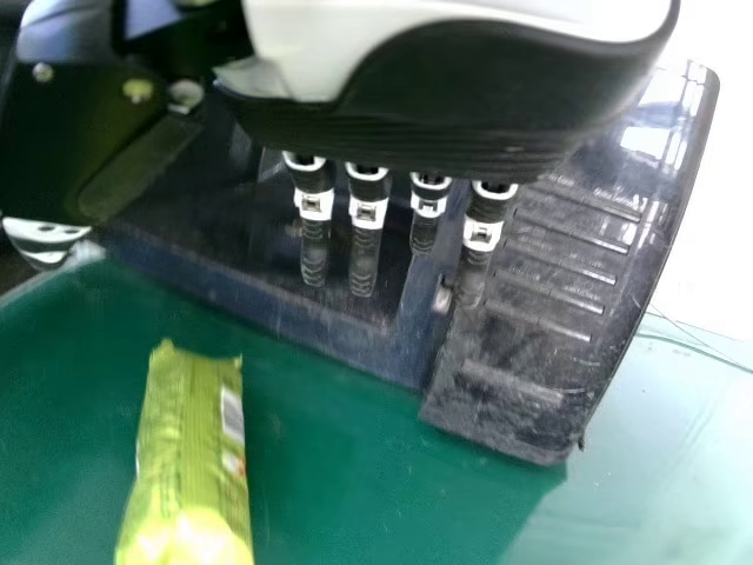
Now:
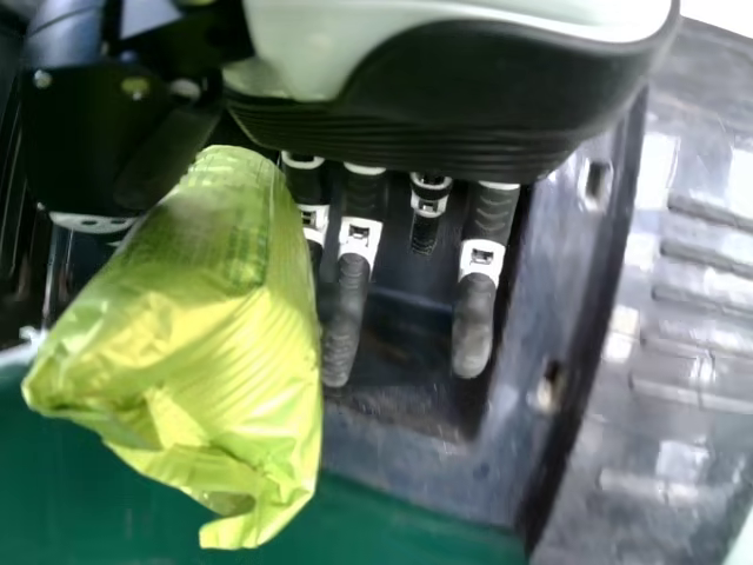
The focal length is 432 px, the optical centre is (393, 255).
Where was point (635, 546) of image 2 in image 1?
[492, 418]
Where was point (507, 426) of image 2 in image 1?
[414, 320]
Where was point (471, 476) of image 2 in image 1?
[389, 351]
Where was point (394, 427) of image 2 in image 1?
[339, 314]
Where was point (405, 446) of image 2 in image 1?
[346, 326]
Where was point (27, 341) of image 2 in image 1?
[72, 253]
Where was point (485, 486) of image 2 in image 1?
[399, 359]
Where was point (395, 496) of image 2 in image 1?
[340, 360]
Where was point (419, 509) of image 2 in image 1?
[355, 371]
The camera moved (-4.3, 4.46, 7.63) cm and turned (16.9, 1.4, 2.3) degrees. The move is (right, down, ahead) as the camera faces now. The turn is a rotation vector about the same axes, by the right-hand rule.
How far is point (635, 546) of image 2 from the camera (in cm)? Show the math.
In image 1: (492, 418)
Lens distortion: too large to triangulate
Estimated depth ~ 14.0 cm
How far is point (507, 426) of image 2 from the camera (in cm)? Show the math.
In image 1: (414, 320)
Lens distortion: too large to triangulate
Estimated depth ~ 18.6 cm
